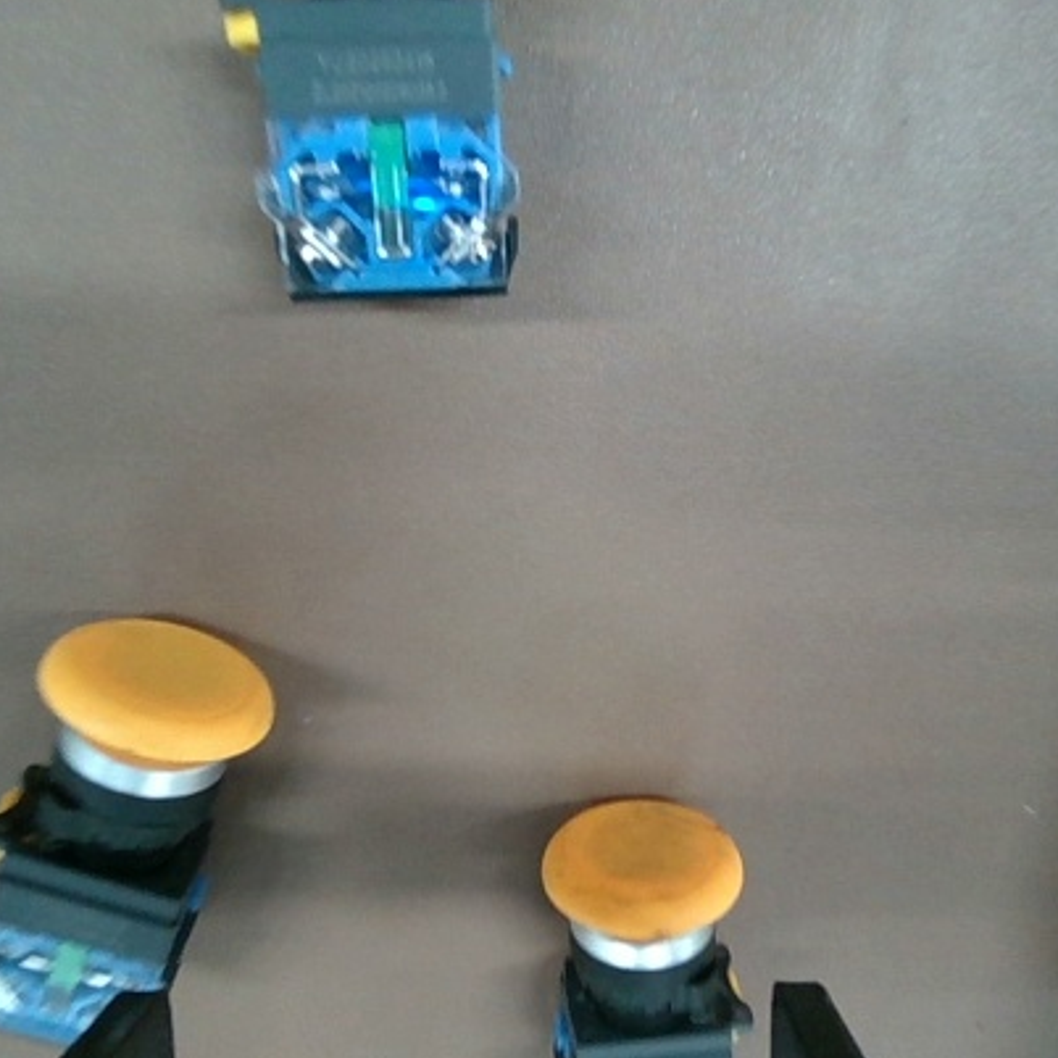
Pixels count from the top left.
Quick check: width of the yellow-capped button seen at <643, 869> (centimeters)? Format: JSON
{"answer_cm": 4}

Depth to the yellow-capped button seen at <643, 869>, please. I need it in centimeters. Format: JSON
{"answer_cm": 19}

